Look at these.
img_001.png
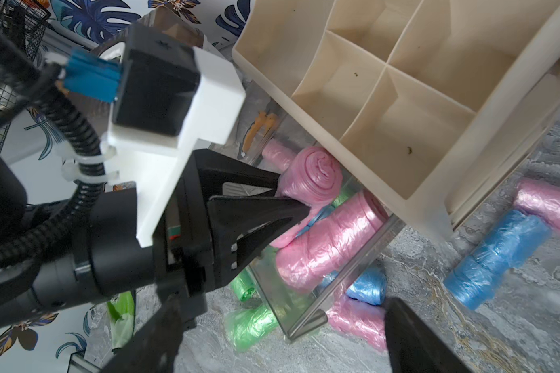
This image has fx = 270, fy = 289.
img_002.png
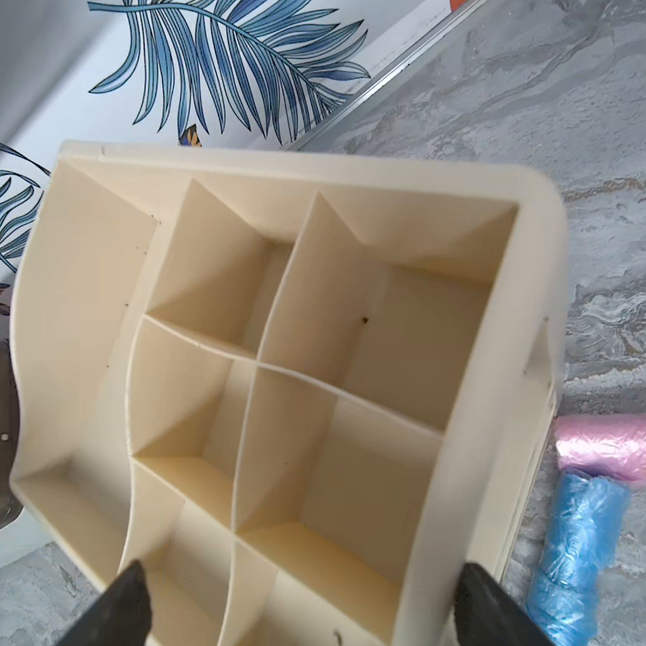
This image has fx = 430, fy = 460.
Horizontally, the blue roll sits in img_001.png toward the right.
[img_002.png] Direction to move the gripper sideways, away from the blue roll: left.
